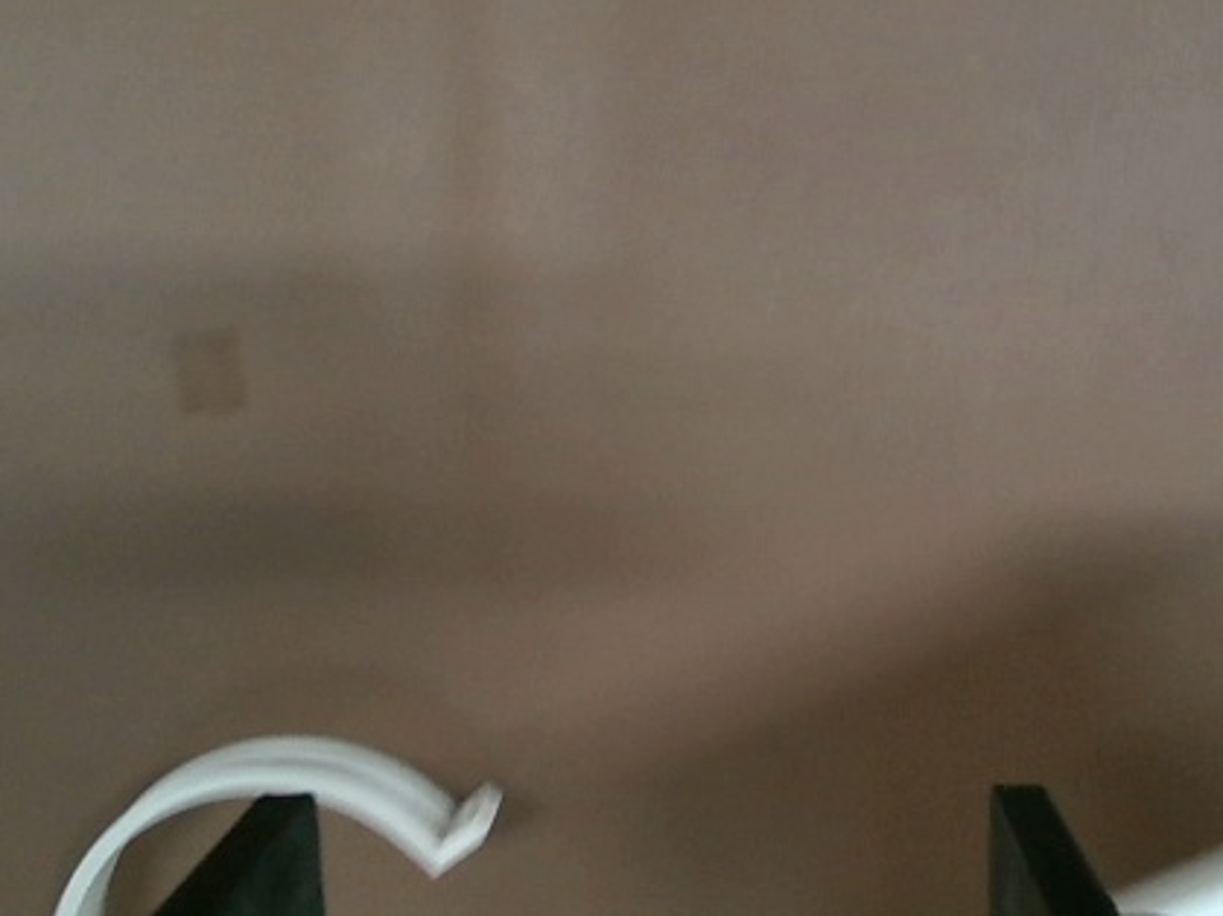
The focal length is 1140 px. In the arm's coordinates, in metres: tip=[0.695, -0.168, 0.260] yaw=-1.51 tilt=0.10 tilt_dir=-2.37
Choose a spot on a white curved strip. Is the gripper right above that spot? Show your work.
White curved strip: pixel (357, 780)
Spot straight below the gripper: (660, 438)
Gap right in the picture ≈ -0.118 m
Gap up in the picture ≈ -0.124 m
Picture right, in the arm's axes = (cos(yaw), sin(yaw)) = (cos(-1.51), sin(-1.51)) = (0.061, -0.998)
Picture up, in the arm's axes = (-sin(yaw), cos(yaw)) = (0.998, 0.061)
Move = gap right × picture right + gap up × picture up = -0.118 × (0.061, -0.998) + (-0.124) × (0.998, 0.061) = (-0.131, 0.110) m
New position = tip + move = (0.695, -0.168) + (-0.131, 0.110) = (0.564, -0.058) m
Length of the move = √((-0.131)² + 0.110²) = 0.171 m
Lined up (within 0.02 m)? 0.171 ≥ 0.02, so no
